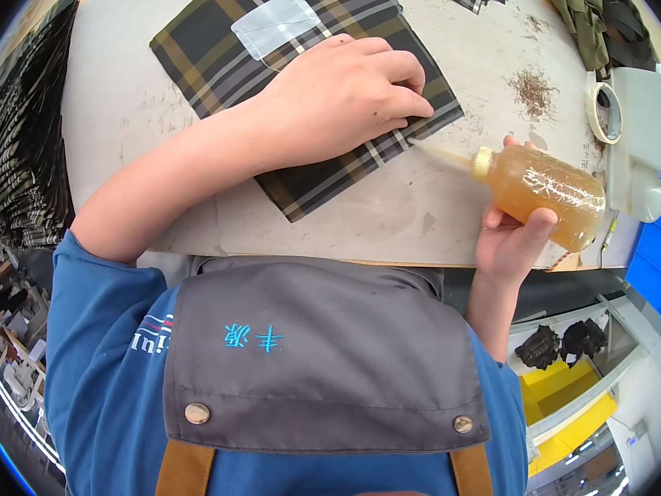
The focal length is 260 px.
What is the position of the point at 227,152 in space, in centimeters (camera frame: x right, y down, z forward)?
(-6.1, -5.6, 13.5)

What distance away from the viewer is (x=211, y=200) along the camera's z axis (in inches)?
8.83

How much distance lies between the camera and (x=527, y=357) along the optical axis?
1202 mm

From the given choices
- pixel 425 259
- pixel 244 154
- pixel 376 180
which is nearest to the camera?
pixel 244 154

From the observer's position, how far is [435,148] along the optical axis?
21.0 centimetres

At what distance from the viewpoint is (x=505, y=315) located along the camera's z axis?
22.5cm

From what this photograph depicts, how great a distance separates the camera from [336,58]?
0.422ft

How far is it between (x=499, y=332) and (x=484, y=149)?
207 millimetres

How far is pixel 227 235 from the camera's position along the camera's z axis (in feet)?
0.794

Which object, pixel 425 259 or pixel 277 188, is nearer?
pixel 277 188

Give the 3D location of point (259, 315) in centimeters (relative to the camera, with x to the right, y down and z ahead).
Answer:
(-4.8, 4.6, 16.3)

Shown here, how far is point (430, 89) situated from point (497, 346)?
0.296m

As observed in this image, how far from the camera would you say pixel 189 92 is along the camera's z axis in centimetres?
17.7

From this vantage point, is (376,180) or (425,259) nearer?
(376,180)

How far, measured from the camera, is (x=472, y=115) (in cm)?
19.4

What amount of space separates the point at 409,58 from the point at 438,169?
0.113 meters

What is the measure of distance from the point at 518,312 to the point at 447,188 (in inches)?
91.29

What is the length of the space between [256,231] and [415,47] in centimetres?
23.3

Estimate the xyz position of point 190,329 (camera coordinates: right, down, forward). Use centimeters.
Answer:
(-9.4, 5.5, 14.6)

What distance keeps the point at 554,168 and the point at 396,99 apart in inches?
4.92

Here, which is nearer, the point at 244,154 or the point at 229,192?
the point at 244,154

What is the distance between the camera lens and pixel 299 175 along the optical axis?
0.714ft

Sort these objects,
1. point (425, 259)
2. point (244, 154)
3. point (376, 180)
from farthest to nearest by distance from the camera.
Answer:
point (425, 259) > point (376, 180) > point (244, 154)
